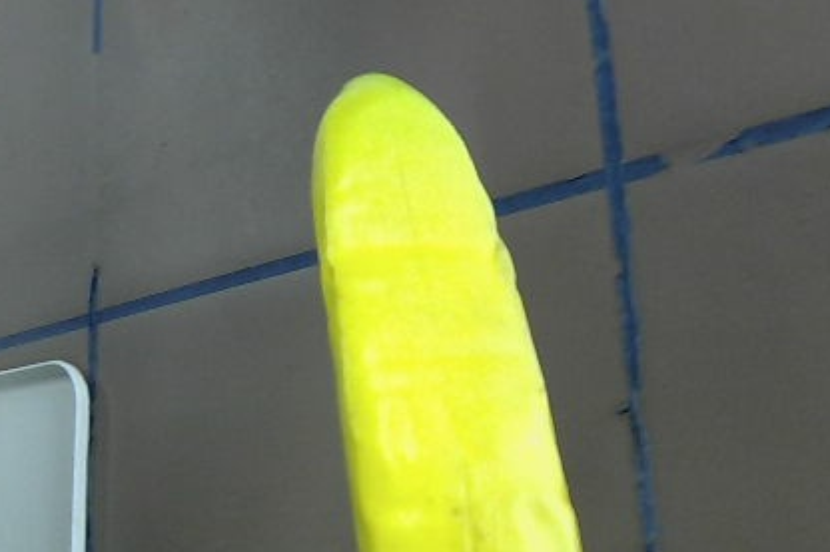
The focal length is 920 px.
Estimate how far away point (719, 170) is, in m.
0.409
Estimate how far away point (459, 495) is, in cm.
12.9
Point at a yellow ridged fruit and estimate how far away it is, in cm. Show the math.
Pixel: (459, 495)
Opposite edges: (351, 481), (556, 447)
Size in the image = √((556 − 351)² + (481 − 447)²) = 208 px
Real size ≈ 3.0 cm
Distance from the camera = focal length × real size ÷ size in the image = 920 × 3.0 ÷ 208 = 13.3 cm
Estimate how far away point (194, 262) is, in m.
0.607
